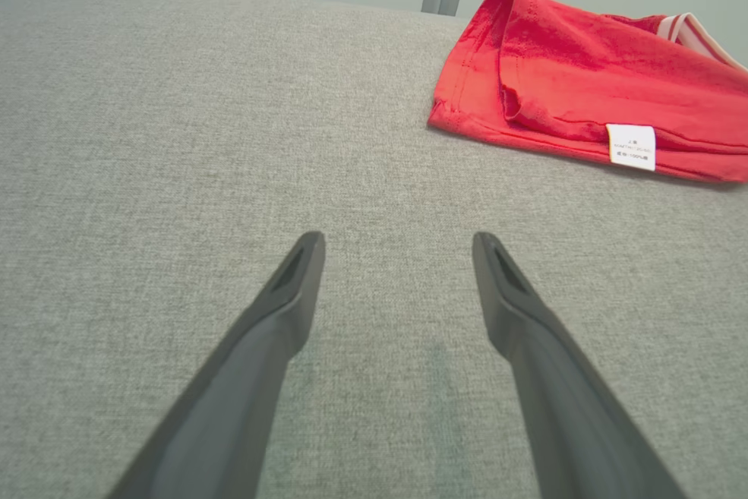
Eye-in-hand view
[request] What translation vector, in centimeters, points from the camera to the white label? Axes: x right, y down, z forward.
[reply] (13.9, -4.9, 20.7)
